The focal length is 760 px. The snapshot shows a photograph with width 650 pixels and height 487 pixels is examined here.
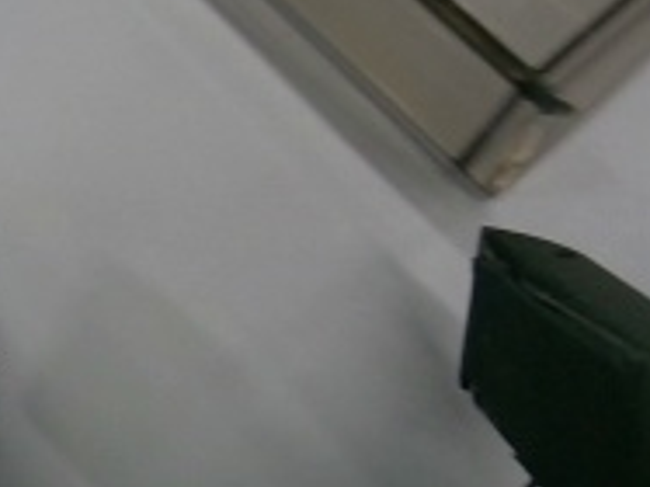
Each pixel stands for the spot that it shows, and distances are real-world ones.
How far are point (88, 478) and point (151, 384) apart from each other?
0.054ft

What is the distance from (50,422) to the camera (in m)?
0.11

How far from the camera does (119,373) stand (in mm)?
111

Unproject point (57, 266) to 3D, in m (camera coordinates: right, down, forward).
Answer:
(-0.042, 0.004, 0.114)

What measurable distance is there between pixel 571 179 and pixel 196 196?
0.06 m

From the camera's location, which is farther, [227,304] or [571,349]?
[227,304]

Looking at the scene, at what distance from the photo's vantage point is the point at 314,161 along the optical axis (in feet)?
0.41

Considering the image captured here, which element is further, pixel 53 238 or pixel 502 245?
pixel 53 238

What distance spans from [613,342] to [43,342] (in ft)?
0.25

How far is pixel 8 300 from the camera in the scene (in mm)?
111

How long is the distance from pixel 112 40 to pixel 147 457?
7.0 cm

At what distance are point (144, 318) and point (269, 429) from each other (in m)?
0.03

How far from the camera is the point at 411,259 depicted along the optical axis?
0.405 ft

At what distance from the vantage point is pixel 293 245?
0.12 metres

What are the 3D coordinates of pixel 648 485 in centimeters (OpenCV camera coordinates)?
(2.6, 2.0, 7.0)

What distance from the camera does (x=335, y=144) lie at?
127mm

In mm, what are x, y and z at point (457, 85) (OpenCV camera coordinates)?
(18, -22, 111)

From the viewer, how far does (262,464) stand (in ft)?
0.36

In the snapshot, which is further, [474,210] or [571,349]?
[474,210]

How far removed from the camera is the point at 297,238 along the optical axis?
0.399 ft
